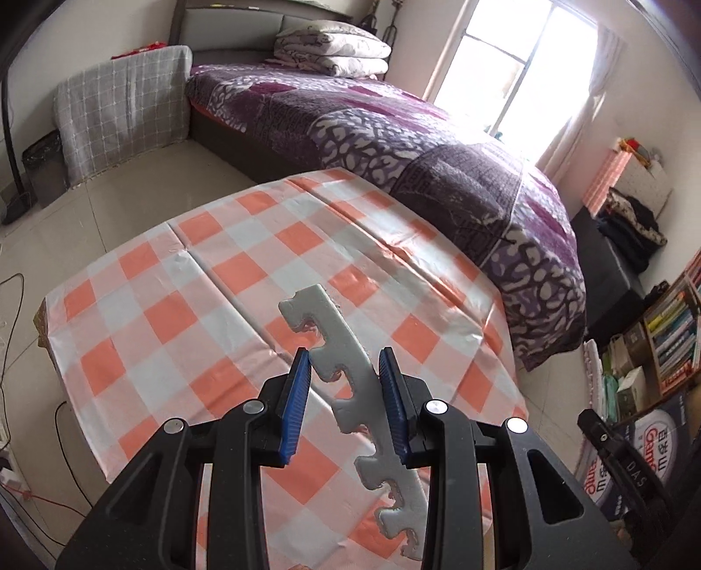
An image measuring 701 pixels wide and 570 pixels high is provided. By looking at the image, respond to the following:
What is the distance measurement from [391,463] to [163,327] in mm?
284

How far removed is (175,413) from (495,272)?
599 millimetres

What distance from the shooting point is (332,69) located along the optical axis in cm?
118.8

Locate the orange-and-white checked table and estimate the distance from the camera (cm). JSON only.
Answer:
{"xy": [211, 280], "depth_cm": 31.9}

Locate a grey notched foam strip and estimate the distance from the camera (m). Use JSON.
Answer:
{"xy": [369, 394], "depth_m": 0.115}

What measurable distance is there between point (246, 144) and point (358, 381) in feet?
3.119

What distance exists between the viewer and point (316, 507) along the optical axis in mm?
196

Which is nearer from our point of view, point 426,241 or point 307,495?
point 307,495

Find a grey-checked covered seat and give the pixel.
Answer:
(122, 105)

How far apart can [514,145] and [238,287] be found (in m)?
2.681

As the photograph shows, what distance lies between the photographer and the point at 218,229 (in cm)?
37.3

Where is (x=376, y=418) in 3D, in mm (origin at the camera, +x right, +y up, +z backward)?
(14, -57, -111)

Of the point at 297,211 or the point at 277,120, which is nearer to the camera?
the point at 297,211

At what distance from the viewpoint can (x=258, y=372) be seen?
269mm

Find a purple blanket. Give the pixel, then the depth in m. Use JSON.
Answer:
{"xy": [394, 126], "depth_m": 0.667}

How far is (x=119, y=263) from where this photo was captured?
11.21 inches

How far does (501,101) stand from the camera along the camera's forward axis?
1.691 m

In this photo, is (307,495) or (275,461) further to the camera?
(307,495)

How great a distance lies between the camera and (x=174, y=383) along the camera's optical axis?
23.0cm

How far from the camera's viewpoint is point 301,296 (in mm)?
139

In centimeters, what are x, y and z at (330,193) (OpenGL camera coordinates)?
(-2.8, 18.6, -49.3)
